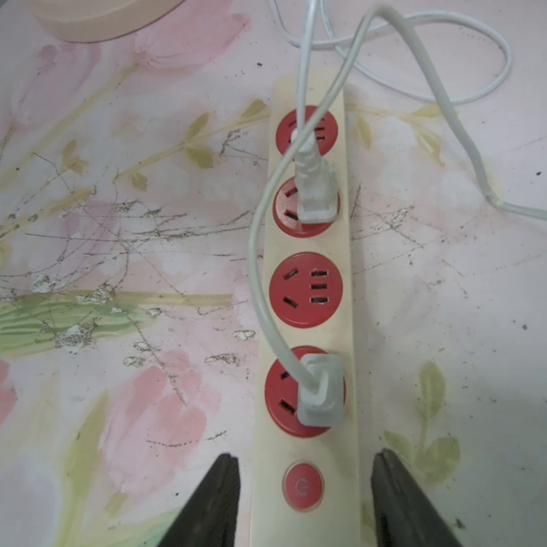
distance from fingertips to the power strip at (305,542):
5.9 cm
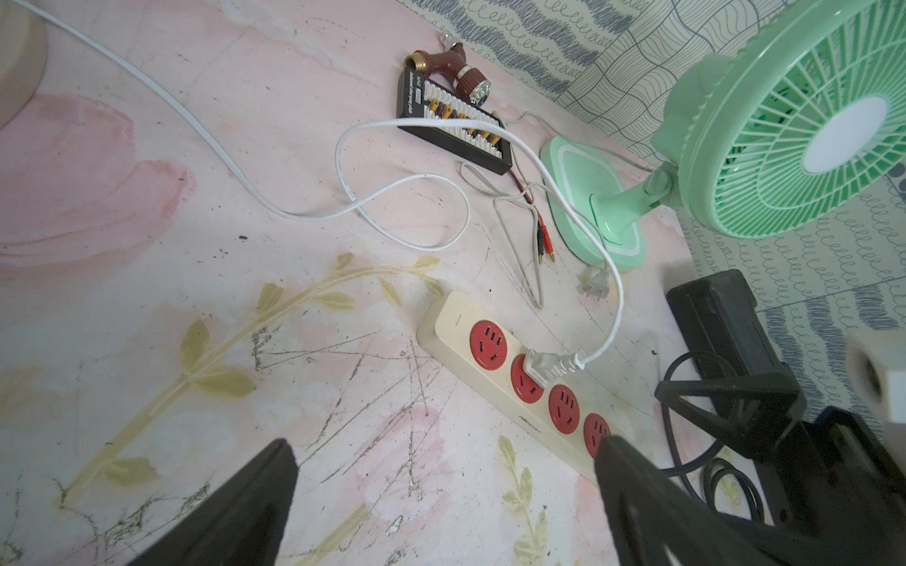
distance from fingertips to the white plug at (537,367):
18.0 cm
